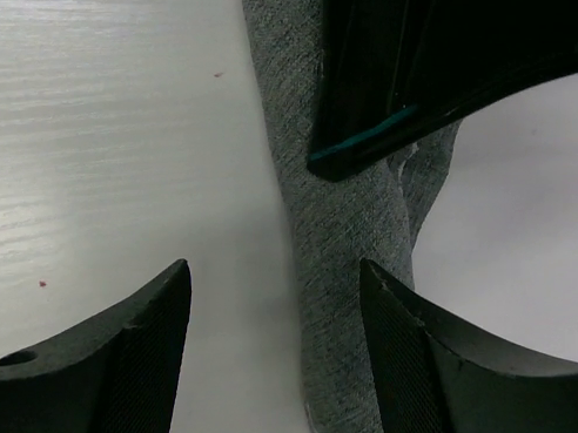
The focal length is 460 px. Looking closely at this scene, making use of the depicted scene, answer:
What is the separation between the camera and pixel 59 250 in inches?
6.24

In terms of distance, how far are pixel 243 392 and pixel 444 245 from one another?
0.370ft

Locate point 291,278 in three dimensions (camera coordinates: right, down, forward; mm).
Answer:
(1, 26, 193)

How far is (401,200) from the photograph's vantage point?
0.554 ft

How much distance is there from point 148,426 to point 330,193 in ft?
0.302

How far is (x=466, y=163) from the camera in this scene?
213 millimetres

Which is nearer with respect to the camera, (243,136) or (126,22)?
(126,22)

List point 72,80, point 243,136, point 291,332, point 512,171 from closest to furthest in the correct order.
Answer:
point 72,80 → point 243,136 → point 291,332 → point 512,171

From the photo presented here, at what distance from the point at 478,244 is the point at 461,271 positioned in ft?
0.052

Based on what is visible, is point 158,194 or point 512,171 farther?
point 512,171

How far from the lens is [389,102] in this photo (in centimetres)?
12.5

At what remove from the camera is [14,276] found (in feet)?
0.508

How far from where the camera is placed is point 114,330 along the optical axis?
90 mm

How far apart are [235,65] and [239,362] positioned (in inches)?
4.68

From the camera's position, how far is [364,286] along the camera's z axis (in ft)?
0.468

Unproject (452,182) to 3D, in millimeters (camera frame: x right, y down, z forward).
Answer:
(75, -16, 213)

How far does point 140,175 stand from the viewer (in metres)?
0.163

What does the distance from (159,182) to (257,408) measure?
10.6cm

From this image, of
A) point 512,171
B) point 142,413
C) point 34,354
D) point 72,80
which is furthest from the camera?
point 512,171

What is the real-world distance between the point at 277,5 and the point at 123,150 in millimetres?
72

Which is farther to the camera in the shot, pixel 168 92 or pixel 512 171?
pixel 512 171

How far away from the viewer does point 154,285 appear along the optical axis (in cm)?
12.2

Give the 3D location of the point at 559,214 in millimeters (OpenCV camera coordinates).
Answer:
(141, -1, 241)
